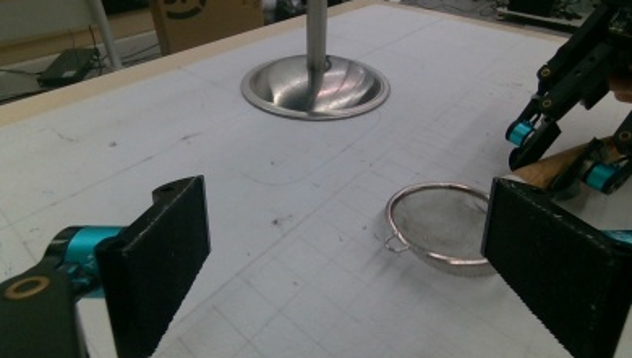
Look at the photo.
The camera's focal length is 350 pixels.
(1) Estimate how far from the lens the surface at (585, 180) is. Reply in plain English.
Solution: Close to 21.0 cm.
(2) What's the camera depth reading for the surface at (192, 138)? Reply in plain English.
Solution: Roughly 28.0 cm from the viewpoint.
(3) Compare the depth of the surface at (448, 54) and the surface at (271, 201). Which is farther? Reply in plain English.
Solution: Probably the surface at (448, 54).
(4) In the actual world, the surface at (260, 357) is how far from the surface at (271, 201)? Reply in plain English.
Solution: Close to 9.8 cm.
